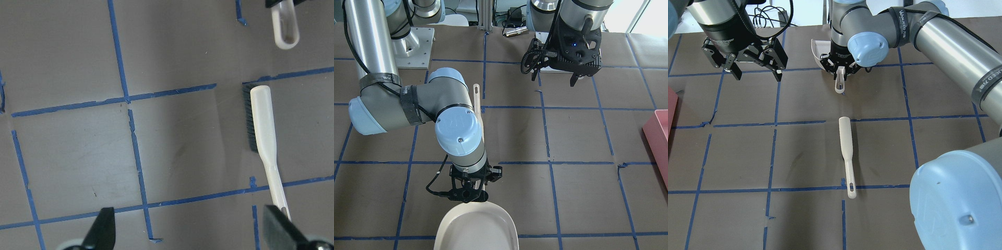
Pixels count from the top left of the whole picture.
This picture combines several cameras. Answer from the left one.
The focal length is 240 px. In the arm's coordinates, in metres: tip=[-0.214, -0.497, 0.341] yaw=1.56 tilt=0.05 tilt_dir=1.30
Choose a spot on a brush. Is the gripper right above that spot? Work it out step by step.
Brush: at (263, 125)
Going straight down, the gripper lands at: (167, 132)
Error right in the image ≈ 0.178 m
Error up in the image ≈ 0.018 m
Image right, in the arm's axes = (cos(yaw), sin(yaw)) = (cos(1.56), sin(1.56)) = (0.011, 1.000)
Image up, in the arm's axes = (-sin(yaw), cos(yaw)) = (-1.000, 0.011)
Move = error right × image right + error up × image up = 0.178 × (0.011, 1.000) + 0.018 × (-1.000, 0.011) = (-0.016, 0.178) m
Target = tip + move = (-0.214, -0.497) + (-0.016, 0.178) = (-0.230, -0.319) m
Distance to move = √((-0.016)² + 0.178²) = 0.179 m
Lined up (within 0.02 m)? 0.179 ≥ 0.02, so no
